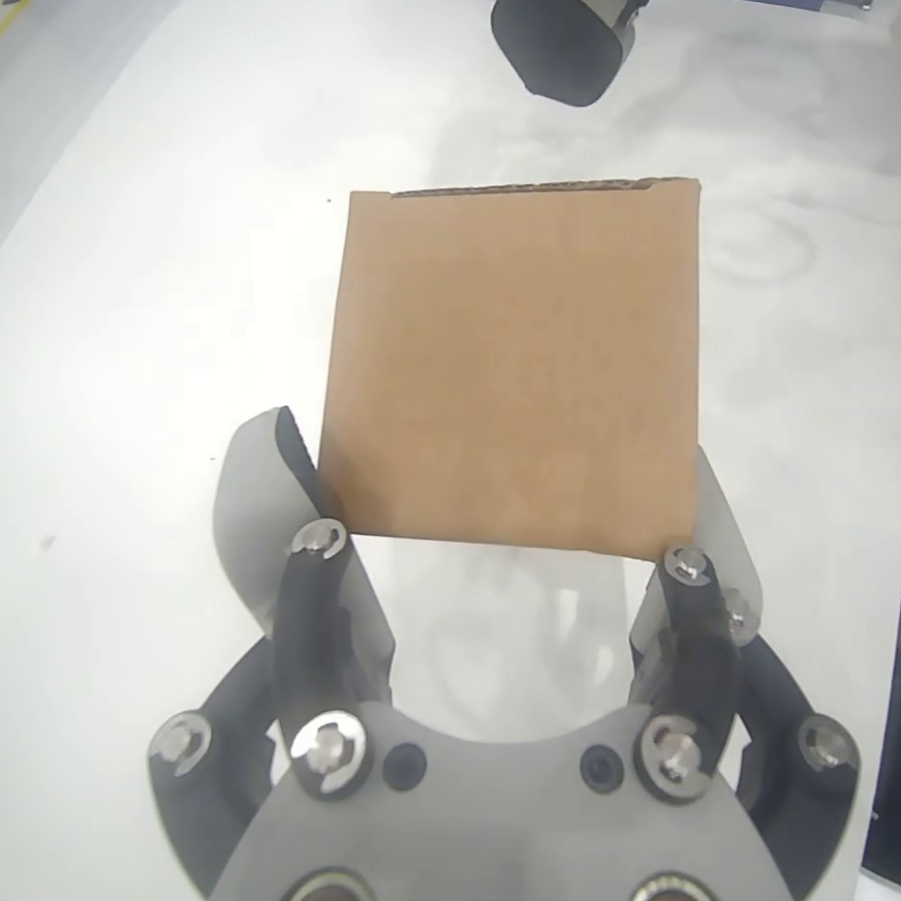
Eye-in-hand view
Input: Planning a pinch grasp on the brown carton: how wide is it (meters)? Leave out the unit.
Output: 0.087
Input: the depth at the brown carton (meters)? Leave out the unit.
Output: 0.106
